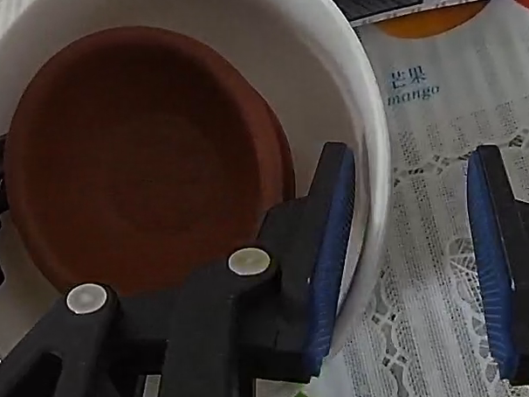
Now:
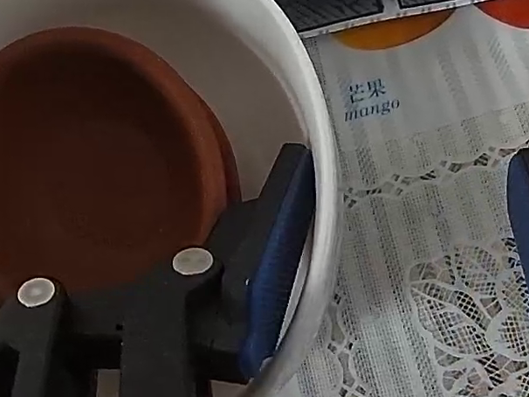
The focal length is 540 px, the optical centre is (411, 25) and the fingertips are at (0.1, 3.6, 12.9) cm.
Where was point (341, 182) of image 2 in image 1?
[384, 164]
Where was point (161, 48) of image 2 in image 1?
[218, 44]
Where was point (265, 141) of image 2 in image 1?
[318, 135]
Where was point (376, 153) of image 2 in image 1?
[418, 136]
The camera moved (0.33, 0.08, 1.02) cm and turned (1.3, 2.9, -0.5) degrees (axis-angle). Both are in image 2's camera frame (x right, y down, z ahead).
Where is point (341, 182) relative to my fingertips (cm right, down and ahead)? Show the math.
Match in image 1: (384, 164)
Lens distortion: too large to triangulate
Depth by eye ≈ 14.5 cm
Right of the camera ≈ -2.0 cm
Down from the camera ≈ 4.4 cm
Offset = (right, down, depth) - fingertips = (-2.0, 4.4, 14.5) - (0.1, 3.6, 12.9) = (-2.1, 0.8, 1.6) cm
If I closed now, would that point be between the fingertips? maybe
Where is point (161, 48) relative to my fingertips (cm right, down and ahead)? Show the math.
Match in image 1: (218, 44)
Lens distortion: too large to triangulate
Depth by eye ≈ 12.1 cm
Right of the camera ≈ -6.1 cm
Down from the camera ≈ 0.6 cm
Offset = (right, down, depth) - fingertips = (-6.1, 0.6, 12.1) - (0.1, 3.6, 12.9) = (-6.2, -3.0, -0.8) cm
If I closed now, would that point be between the fingertips? no
